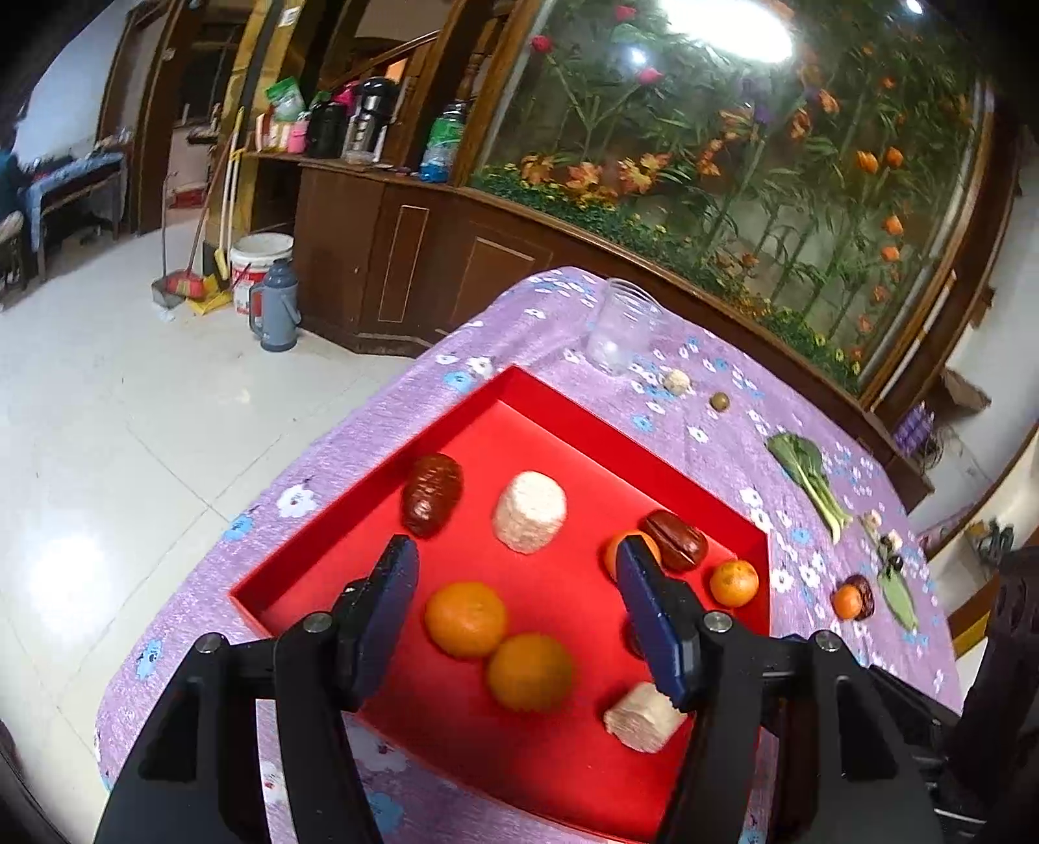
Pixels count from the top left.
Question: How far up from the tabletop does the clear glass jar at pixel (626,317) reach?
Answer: 7.9 cm.

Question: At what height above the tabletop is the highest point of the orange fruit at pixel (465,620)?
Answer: 3.5 cm.

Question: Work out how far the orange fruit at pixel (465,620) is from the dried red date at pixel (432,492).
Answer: 6.5 cm.

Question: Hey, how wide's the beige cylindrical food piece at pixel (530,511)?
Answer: 3.4 cm.

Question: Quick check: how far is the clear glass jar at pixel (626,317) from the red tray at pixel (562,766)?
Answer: 37.2 cm.

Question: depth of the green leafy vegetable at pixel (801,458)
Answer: 42.0 cm.

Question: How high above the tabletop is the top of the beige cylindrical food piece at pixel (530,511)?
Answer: 3.7 cm.

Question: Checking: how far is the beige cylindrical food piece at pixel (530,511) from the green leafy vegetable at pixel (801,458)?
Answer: 42.3 cm.

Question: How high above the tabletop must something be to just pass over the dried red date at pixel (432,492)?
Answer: 3.4 cm.

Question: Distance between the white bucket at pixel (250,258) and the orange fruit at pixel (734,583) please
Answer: 181.5 cm.

